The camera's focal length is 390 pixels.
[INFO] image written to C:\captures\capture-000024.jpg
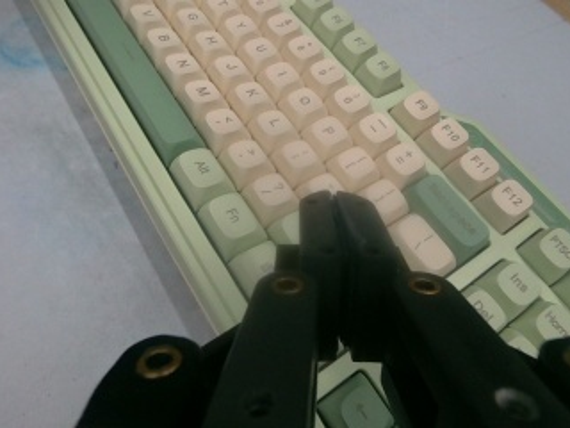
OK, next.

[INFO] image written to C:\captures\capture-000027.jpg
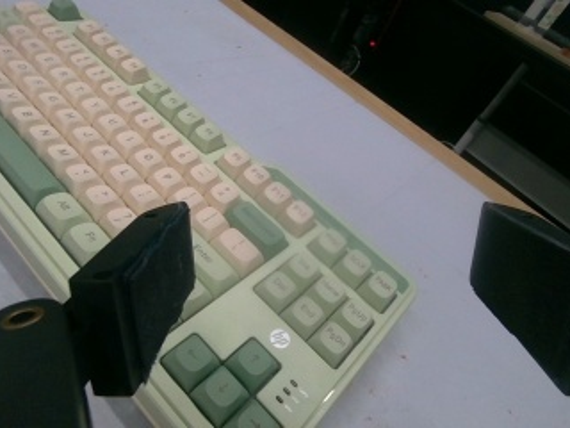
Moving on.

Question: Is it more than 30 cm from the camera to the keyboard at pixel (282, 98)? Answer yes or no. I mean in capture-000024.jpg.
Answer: no

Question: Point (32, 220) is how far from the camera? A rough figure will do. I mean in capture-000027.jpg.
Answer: Along the camera's viewing axis, point (32, 220) is 19 cm out.

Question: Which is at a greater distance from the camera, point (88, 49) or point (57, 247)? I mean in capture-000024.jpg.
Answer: Of point (88, 49) and point (57, 247), the one sitting further away is point (88, 49).

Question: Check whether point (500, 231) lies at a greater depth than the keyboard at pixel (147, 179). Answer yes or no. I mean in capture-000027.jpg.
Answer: no

